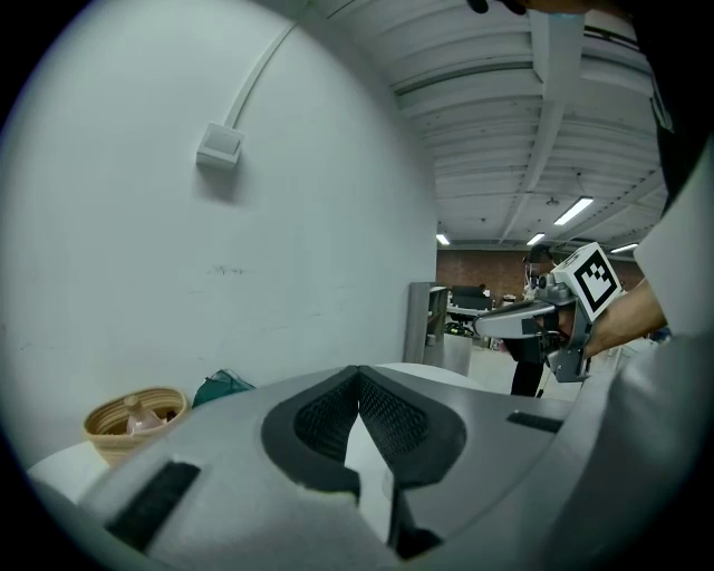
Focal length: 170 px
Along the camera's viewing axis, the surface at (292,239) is 0.451 metres out.
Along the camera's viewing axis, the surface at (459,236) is 4.595 metres out.
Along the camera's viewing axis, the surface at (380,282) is 0.859 metres out.
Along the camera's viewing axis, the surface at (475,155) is 1.560 metres out.
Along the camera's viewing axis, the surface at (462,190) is 2.449 metres out.
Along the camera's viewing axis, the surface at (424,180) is 1.427 metres out.
